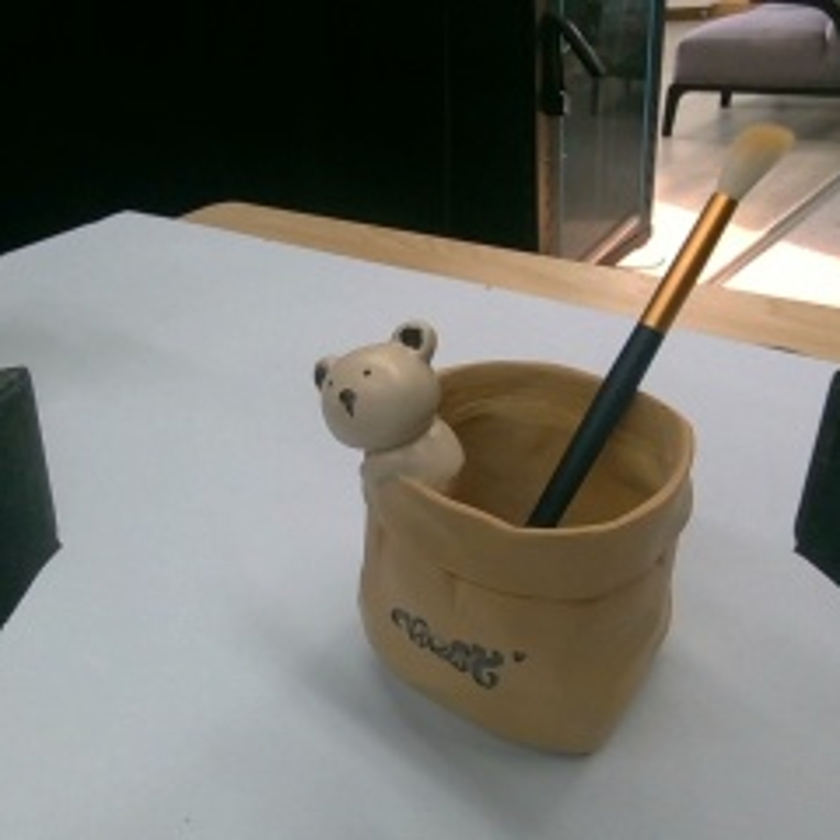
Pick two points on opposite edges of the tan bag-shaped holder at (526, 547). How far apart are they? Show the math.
True size ≈ 9.4 cm
Opposite edges: (468, 714), (582, 372)
Size in the image = √((582 - 468)² + (714 - 372)²) = 360 px
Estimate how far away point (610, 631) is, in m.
0.17
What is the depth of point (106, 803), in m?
0.20
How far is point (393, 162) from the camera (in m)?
1.52
